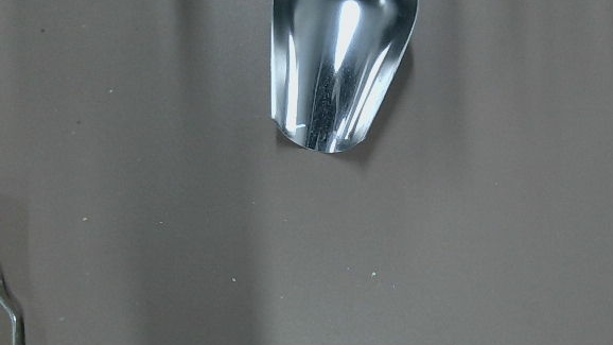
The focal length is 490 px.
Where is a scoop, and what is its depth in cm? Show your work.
Pixel: (345, 12)
Edges: (272, 55), (402, 55)
Span in pixels = 402 - 272 = 130 px
Real span: about 8.9 cm
Distance from the camera = focal length * real span / span in pixels = 490 * 8.9 / 130 = 33.5 cm
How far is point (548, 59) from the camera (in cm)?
36.3
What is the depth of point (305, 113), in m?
0.344
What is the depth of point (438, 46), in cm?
36.2
